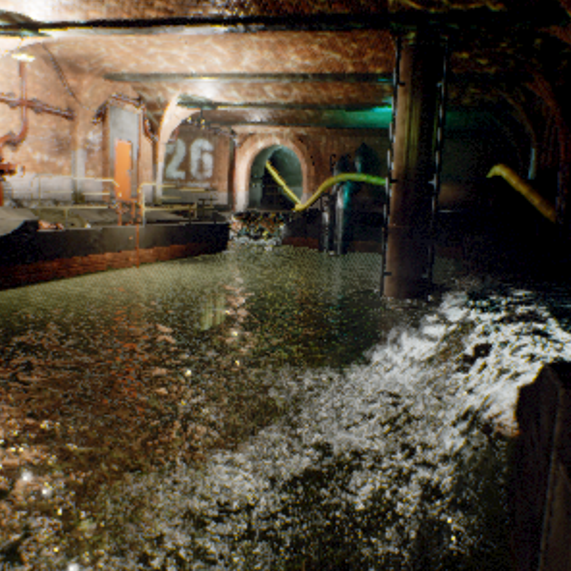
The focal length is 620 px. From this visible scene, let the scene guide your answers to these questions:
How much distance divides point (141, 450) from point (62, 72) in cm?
1092

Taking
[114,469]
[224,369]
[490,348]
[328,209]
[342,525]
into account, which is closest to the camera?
[490,348]

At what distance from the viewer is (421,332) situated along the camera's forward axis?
14.8 metres

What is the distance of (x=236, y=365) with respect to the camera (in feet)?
74.5

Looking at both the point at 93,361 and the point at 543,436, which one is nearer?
the point at 543,436

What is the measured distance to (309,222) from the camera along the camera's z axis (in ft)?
101

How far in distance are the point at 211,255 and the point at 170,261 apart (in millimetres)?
3999

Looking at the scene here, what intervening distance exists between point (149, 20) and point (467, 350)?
9044 millimetres

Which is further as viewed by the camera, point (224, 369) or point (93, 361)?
point (224, 369)

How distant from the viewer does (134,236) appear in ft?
61.0

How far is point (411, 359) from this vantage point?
14704 mm

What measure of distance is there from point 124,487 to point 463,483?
7297 millimetres

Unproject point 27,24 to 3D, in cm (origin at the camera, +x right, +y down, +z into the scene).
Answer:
(-550, -556, 1344)

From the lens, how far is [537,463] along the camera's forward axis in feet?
8.36

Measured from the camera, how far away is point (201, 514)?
487 inches

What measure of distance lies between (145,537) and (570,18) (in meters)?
12.0

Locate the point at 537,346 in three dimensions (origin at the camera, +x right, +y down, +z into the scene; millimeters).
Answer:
(2220, 545, 5395)

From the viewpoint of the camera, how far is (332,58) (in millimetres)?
15962

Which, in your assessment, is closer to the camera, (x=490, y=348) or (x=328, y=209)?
(x=490, y=348)

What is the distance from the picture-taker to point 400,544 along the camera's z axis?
1042cm

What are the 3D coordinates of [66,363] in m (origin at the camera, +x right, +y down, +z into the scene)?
(-5.60, 2.03, 15.83)

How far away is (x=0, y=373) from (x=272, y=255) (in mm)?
18871

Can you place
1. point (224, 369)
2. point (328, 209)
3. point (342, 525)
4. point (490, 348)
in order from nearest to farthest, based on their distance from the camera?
point (490, 348)
point (342, 525)
point (224, 369)
point (328, 209)
